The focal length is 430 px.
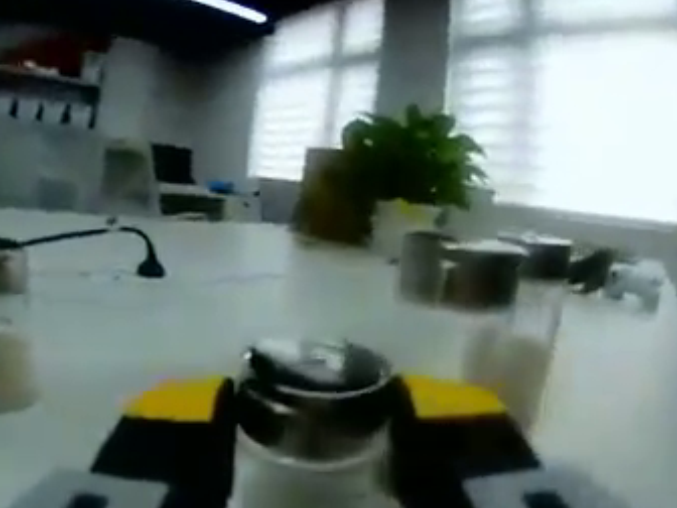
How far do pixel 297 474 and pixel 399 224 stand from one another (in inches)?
33.80

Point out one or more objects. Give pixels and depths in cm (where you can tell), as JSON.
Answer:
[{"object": "clear seasoning bottle", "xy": [311, 492]}, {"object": "potted plant", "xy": [410, 162], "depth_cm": 99.0}]

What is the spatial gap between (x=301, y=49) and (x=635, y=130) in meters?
3.205

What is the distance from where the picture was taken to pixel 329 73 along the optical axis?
11.707 feet

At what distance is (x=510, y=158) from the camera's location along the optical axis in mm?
2418

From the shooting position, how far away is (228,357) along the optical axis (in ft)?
1.041

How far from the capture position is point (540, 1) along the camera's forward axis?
2140mm

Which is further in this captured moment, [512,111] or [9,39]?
[9,39]

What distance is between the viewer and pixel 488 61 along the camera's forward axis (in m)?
2.468

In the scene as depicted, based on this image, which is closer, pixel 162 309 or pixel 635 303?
pixel 162 309

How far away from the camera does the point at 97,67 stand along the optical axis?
13.452 ft

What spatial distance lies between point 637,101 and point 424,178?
1802 mm

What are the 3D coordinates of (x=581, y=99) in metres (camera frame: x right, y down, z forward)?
(1.449, -0.845, 2.056)

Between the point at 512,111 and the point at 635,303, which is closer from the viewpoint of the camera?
the point at 635,303

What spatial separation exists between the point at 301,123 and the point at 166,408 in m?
3.970

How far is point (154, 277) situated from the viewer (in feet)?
1.627

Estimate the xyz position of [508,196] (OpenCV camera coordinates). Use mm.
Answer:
(1059, -329, 2444)

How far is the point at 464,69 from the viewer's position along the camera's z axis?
2.605 metres
